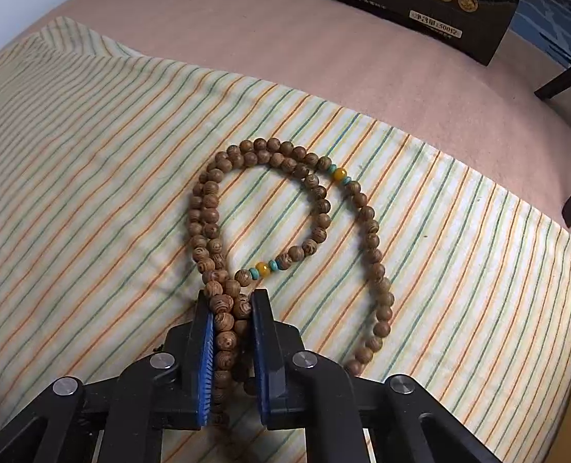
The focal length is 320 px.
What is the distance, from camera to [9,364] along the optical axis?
0.316ft

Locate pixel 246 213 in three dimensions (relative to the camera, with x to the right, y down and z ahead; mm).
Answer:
(-16, -7, 132)

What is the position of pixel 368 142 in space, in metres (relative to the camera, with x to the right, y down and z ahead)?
(0.041, -0.042, 0.145)

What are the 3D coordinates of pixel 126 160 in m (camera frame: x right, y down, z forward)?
(-0.079, -0.035, 0.142)

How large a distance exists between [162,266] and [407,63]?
198 millimetres

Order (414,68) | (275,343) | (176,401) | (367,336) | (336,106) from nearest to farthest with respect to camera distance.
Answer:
(176,401) → (275,343) → (367,336) → (336,106) → (414,68)

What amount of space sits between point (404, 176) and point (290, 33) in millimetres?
132

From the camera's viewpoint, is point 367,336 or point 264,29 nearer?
point 367,336

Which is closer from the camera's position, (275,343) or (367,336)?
(275,343)

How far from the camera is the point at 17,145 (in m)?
0.149

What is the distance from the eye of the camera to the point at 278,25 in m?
0.193

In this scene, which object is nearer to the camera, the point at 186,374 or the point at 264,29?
the point at 186,374

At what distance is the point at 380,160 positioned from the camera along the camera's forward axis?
5.56 inches

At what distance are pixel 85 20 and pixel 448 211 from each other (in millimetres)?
330

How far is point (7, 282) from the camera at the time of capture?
114mm

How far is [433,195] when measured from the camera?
133 mm

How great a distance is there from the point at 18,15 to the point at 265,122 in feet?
1.166

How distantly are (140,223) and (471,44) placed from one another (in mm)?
274

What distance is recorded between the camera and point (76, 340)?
111 millimetres

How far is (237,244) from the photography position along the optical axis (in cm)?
12.7

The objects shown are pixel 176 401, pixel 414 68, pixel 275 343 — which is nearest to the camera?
pixel 176 401

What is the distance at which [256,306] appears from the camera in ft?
0.345

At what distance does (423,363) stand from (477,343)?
2.7 centimetres
